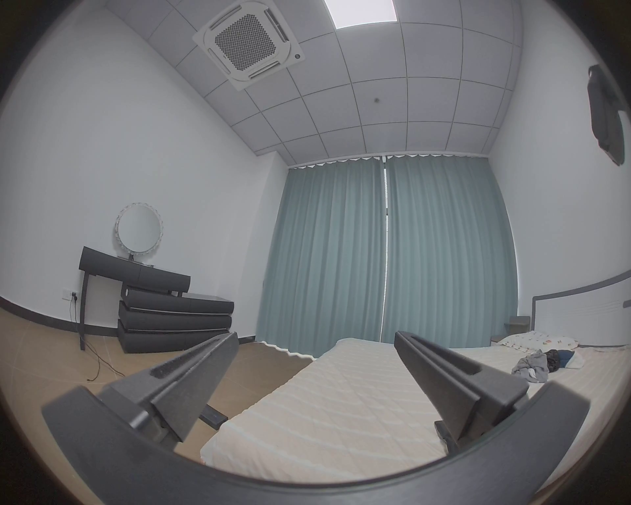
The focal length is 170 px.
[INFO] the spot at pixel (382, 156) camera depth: 2.26 m
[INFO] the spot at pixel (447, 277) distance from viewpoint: 1.57 m
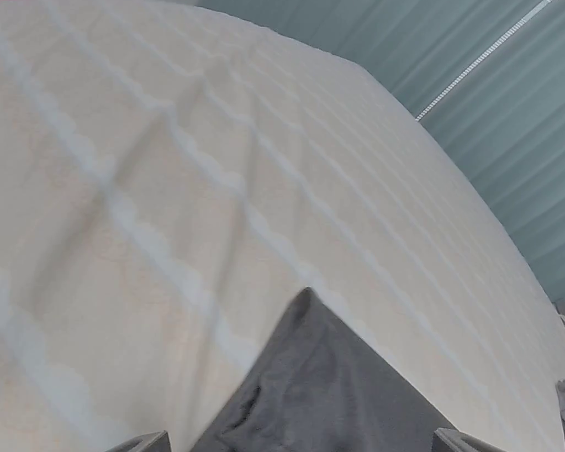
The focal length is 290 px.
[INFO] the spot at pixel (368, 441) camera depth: 0.12 m
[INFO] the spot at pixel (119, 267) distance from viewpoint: 0.12 m
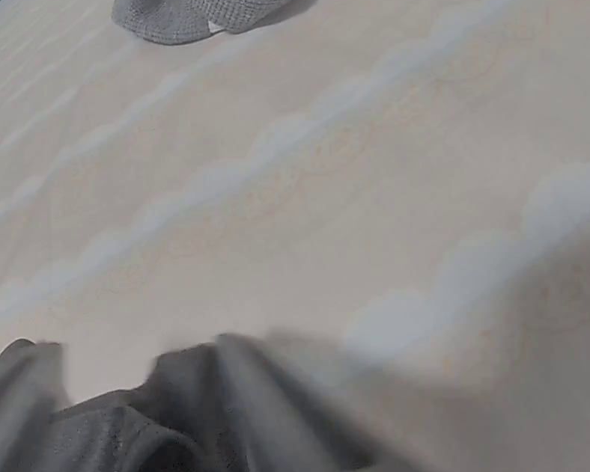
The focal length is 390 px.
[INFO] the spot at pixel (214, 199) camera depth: 0.14 m
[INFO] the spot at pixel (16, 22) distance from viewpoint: 0.45 m
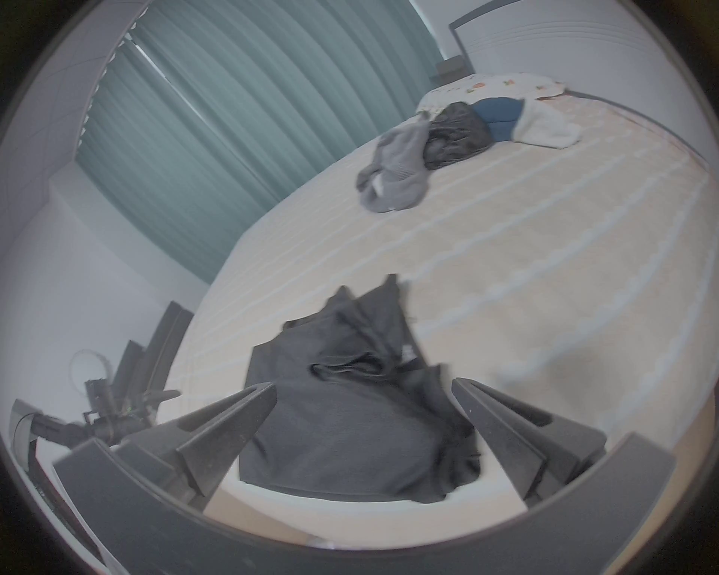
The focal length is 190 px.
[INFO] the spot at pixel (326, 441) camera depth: 0.16 m
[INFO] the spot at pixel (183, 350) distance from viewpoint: 0.67 m
